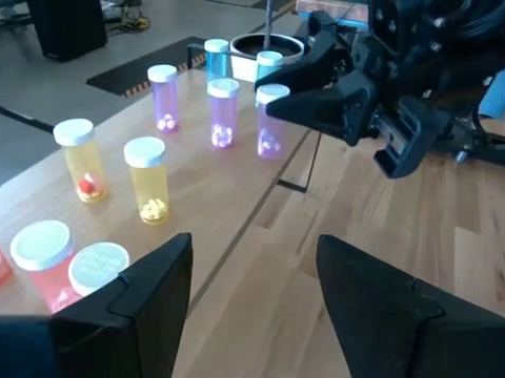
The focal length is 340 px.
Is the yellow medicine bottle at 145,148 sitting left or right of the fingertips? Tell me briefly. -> Left for the yellow medicine bottle at 145,148.
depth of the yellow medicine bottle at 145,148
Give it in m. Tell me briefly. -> Around 0.220 meters.
